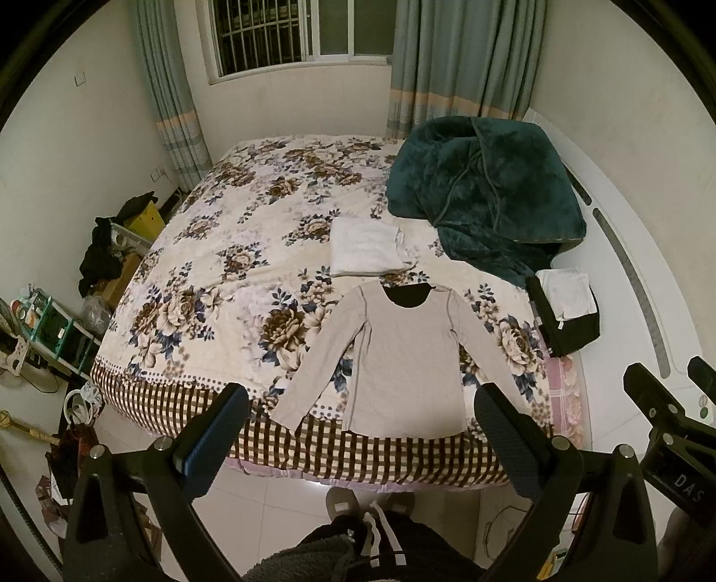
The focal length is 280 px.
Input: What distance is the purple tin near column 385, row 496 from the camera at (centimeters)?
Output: Can't see any purple tin.
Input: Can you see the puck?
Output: No.
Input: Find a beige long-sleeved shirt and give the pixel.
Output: column 405, row 358
